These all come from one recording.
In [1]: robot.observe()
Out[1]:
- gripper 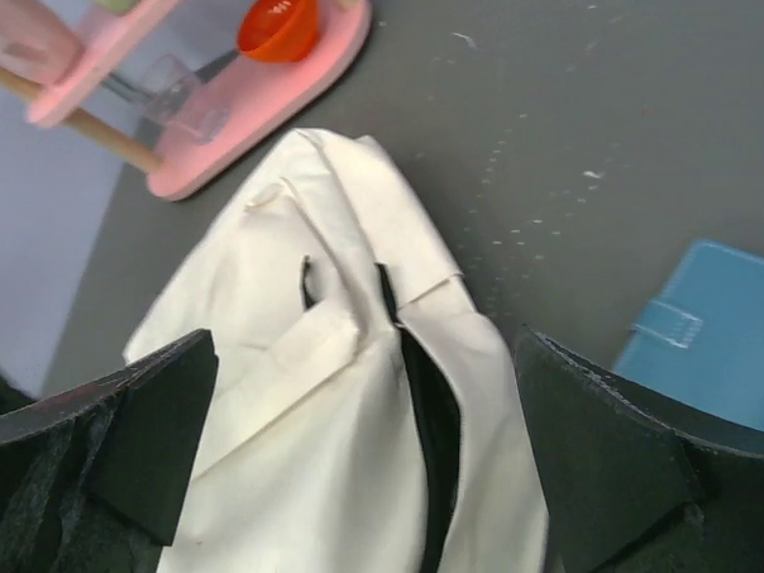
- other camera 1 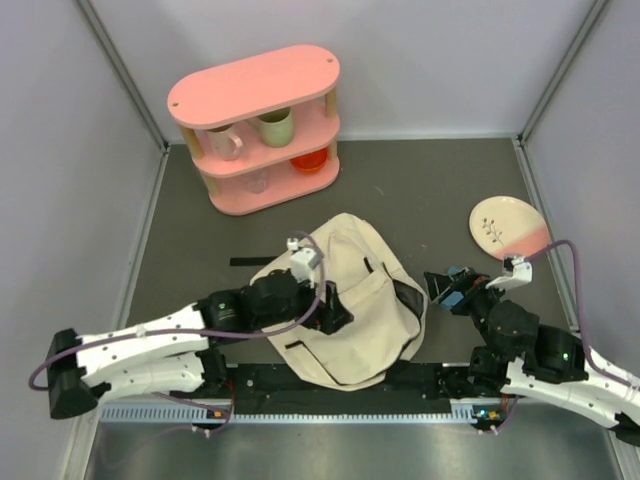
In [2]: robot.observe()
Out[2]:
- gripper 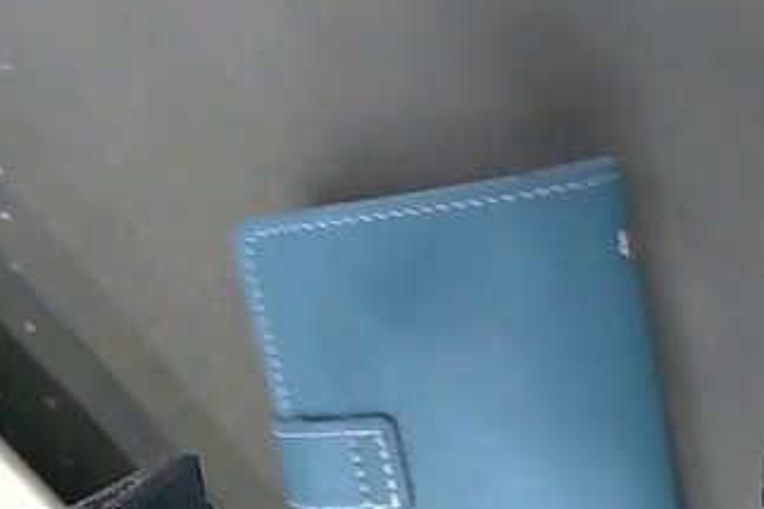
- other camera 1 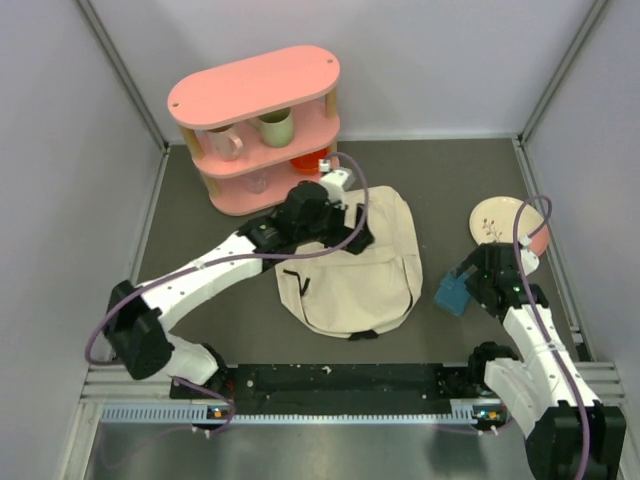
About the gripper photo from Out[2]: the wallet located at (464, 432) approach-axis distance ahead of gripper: 2.4 centimeters
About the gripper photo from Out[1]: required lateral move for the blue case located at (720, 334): Right
